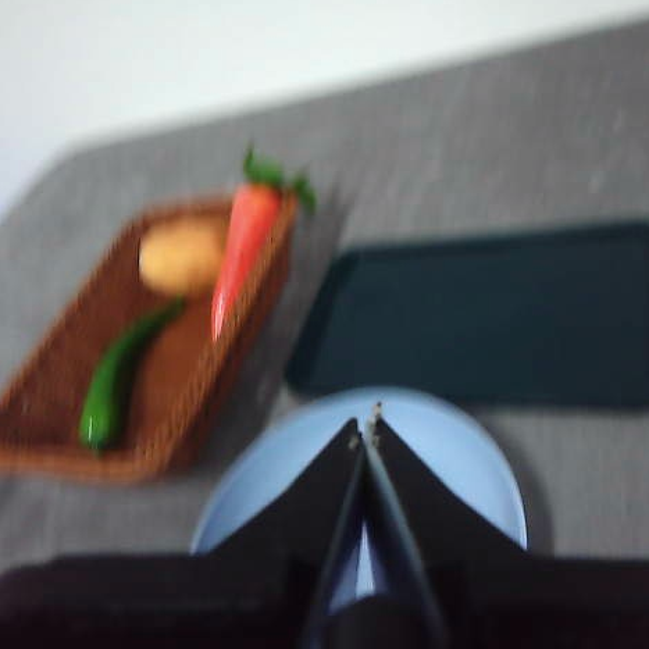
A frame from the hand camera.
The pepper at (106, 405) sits 0.413 m from the gripper's fingertips.
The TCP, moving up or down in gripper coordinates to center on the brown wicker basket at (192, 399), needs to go 0.132 m down.
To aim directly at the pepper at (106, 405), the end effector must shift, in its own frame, down.
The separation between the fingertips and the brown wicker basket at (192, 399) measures 0.308 m.
